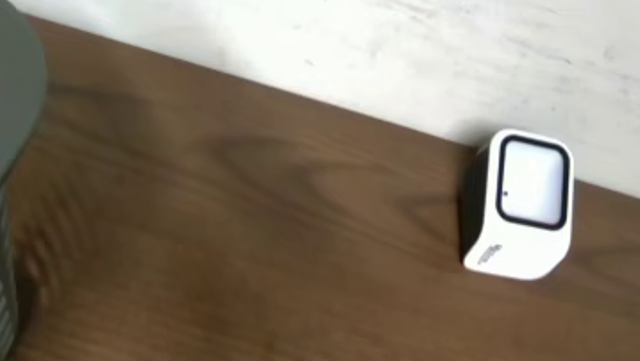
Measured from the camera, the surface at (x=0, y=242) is 307 mm away.
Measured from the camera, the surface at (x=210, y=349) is 464 mm away.
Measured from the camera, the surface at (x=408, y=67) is 597 mm away.
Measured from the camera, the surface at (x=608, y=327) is 584 mm away.
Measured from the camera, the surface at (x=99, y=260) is 480 mm away.
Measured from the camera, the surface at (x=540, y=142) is 569 mm away.
